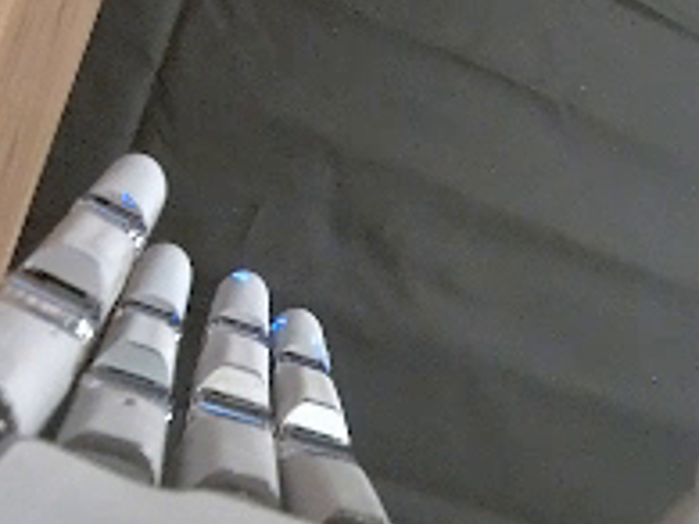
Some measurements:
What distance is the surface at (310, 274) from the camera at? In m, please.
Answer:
About 0.571m
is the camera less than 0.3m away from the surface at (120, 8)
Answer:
No
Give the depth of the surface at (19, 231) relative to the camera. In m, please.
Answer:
About 0.537m
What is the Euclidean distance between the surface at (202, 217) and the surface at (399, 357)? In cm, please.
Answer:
About 16.8cm
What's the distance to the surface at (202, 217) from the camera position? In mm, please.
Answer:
About 558mm
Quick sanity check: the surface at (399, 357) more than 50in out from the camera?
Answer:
No
